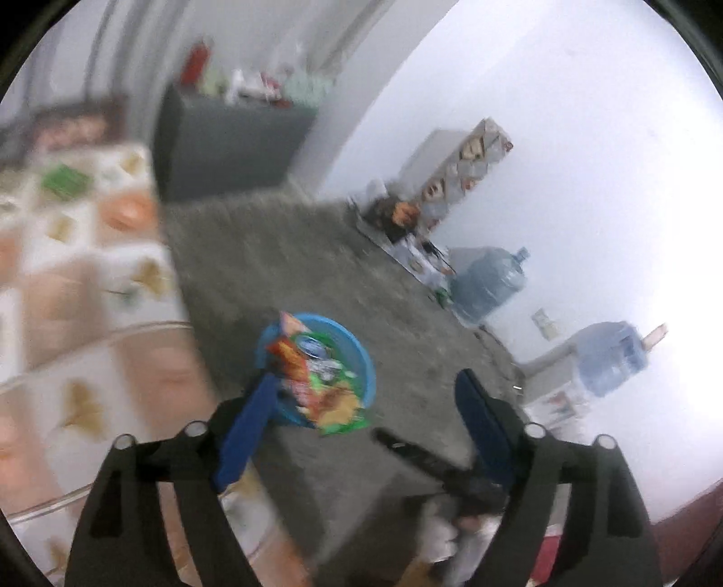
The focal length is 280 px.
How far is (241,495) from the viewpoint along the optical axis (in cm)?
15.4

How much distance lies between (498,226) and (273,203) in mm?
1107

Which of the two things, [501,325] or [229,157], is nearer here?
[229,157]

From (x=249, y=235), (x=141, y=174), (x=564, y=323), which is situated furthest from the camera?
(x=564, y=323)

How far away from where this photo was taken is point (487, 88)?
1025 mm

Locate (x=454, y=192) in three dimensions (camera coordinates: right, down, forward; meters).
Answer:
(0.446, -0.531, 1.204)

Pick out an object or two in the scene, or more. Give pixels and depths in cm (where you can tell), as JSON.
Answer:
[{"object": "dark cabinet", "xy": [226, 145], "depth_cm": 74.0}, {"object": "patterned cloth", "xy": [91, 271]}]

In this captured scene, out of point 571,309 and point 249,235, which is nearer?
point 249,235

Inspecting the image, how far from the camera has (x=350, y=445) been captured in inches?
26.69

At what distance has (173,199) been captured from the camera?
756mm

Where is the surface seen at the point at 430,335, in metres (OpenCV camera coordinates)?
(0.292, 0.136, 1.144)

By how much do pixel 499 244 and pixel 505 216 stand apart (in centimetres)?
16.1

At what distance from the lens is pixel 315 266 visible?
0.992 m

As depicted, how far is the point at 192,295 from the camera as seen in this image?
2.166 ft

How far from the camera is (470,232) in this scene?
139.5cm

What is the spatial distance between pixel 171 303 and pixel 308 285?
2.373 ft

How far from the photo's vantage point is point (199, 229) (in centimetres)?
78.4

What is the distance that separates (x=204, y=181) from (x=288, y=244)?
40.5cm
